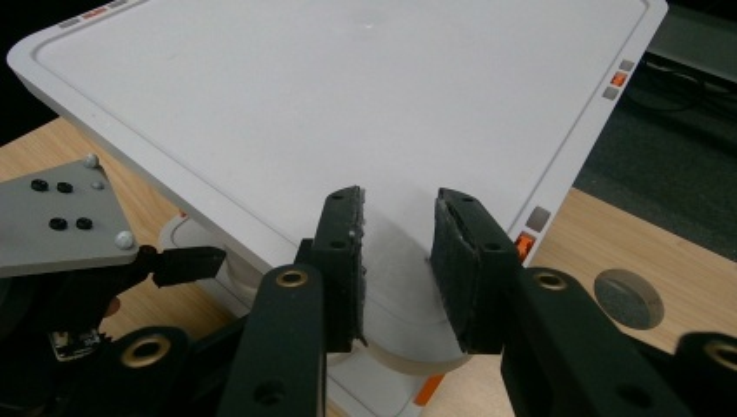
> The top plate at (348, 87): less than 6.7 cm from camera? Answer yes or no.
no
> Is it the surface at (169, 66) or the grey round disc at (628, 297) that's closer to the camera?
the surface at (169, 66)
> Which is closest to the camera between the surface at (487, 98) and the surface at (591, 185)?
the surface at (487, 98)
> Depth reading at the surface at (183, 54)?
17.5 cm
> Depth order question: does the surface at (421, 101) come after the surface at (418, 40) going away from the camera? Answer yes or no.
no
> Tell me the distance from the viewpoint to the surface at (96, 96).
15.5 cm
